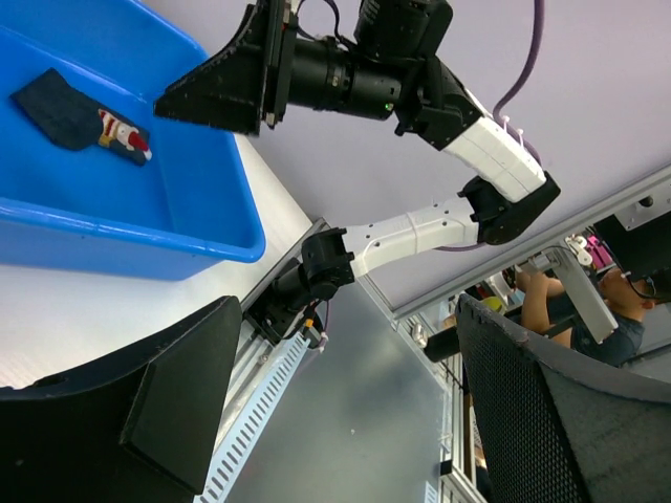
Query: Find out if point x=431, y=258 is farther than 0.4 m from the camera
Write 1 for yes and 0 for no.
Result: 1
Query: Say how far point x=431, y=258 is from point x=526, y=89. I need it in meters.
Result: 0.379 m
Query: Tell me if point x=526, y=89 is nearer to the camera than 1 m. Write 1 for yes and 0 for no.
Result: 1
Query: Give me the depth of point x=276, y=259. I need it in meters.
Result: 0.737 m
